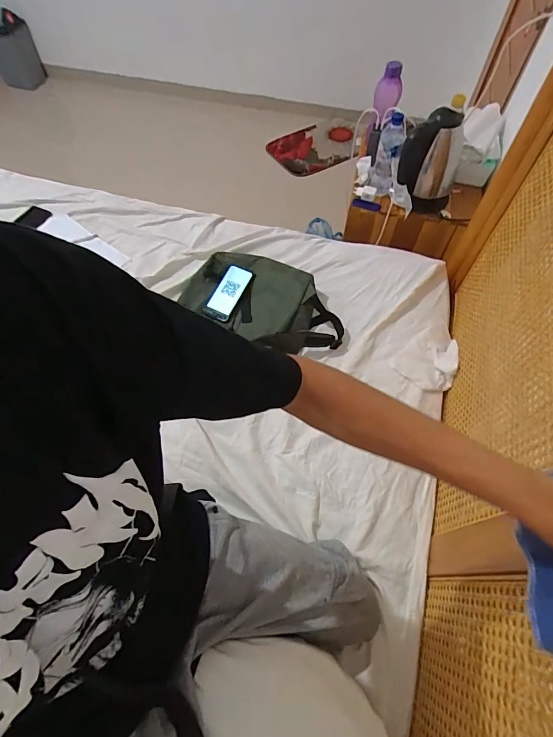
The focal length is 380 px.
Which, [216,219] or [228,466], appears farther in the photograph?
[216,219]

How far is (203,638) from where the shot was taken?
1.791 feet

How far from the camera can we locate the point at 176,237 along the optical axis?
117.6cm

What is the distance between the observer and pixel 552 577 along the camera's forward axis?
0.305 m

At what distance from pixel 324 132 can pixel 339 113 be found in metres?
0.250

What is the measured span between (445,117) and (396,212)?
0.252 meters

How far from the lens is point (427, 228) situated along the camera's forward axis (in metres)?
1.141

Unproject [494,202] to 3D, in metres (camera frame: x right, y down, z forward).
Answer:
(0.518, -0.394, 0.900)

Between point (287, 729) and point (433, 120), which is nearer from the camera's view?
point (287, 729)

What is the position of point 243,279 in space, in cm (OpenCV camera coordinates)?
(-8.8, -24.1, 101.9)

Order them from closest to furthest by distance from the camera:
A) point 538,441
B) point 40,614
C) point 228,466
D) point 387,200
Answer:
point 40,614 → point 538,441 → point 228,466 → point 387,200

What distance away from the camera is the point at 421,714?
576mm

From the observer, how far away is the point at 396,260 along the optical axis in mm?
1058

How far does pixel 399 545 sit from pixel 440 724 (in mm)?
253

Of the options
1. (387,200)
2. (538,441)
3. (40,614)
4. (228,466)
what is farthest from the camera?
(387,200)

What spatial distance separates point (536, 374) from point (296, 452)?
1.518 ft

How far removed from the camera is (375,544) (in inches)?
28.28

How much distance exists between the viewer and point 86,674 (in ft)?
1.432

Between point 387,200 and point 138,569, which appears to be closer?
point 138,569

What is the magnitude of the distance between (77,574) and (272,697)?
0.398 m

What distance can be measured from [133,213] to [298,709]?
1.271m

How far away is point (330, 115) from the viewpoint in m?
2.301

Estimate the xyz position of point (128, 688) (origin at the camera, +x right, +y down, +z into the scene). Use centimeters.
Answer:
(-18.3, 39.6, 46.7)
